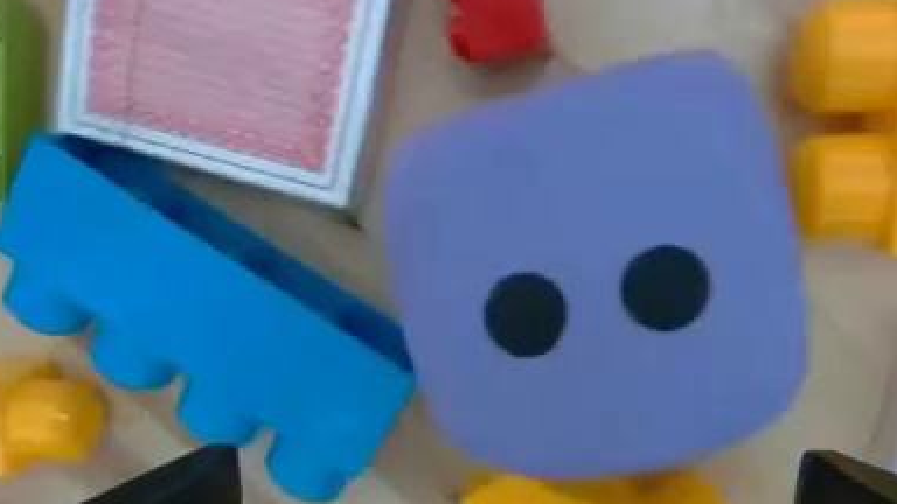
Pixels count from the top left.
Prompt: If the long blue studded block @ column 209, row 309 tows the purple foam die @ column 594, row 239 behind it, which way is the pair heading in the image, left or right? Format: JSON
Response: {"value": "left"}

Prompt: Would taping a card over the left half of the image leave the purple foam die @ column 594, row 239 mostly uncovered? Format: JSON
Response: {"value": "yes"}

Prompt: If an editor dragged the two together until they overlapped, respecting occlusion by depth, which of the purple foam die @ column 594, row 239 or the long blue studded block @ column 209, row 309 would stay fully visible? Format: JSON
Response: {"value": "the purple foam die"}

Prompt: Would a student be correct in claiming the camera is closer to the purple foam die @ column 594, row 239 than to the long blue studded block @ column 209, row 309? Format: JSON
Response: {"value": "yes"}

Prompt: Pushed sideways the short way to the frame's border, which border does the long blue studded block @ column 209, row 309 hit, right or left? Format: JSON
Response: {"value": "left"}

